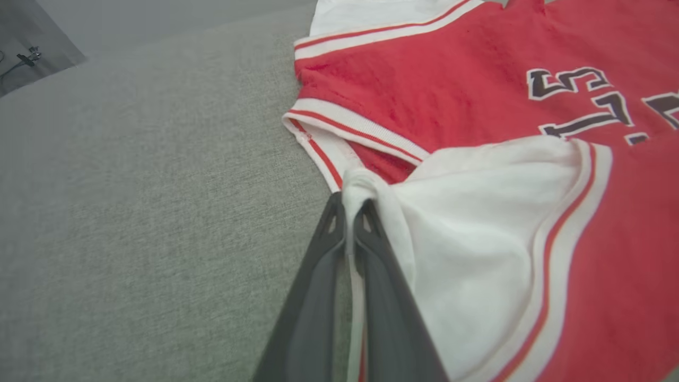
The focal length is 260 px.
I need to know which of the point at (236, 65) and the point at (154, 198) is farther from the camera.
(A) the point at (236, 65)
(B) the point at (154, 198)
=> A
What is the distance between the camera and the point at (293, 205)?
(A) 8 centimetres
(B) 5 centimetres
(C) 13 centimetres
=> C
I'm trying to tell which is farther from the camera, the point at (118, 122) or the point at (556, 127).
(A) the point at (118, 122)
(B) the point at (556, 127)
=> A
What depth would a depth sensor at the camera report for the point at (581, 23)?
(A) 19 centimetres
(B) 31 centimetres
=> A
